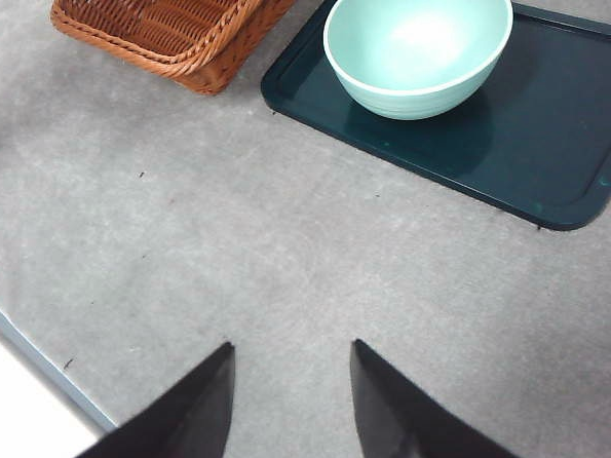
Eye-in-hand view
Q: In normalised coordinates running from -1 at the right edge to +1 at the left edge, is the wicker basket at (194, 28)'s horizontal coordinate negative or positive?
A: Positive.
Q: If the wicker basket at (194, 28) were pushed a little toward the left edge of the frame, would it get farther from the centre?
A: Yes.
